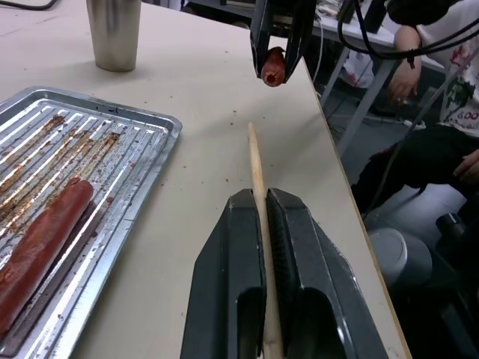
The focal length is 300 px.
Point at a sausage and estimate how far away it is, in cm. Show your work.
Location: (34, 254)
Edges: (19, 242), (52, 263)
Apparent span = √((52 - 19)² + (263 - 242)²) = 39 px
True span ≈ 2.0 cm
Depth = focal length × true span / apparent span = 300 × 2.0 / 39 = 15.4 cm
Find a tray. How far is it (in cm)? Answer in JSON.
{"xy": [60, 134], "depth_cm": 23.9}
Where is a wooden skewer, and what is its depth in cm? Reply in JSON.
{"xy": [272, 332], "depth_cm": 6.6}
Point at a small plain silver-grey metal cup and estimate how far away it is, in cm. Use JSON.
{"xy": [114, 19], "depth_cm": 32.0}
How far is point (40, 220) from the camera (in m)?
0.160
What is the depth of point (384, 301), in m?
0.190
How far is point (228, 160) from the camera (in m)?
0.263
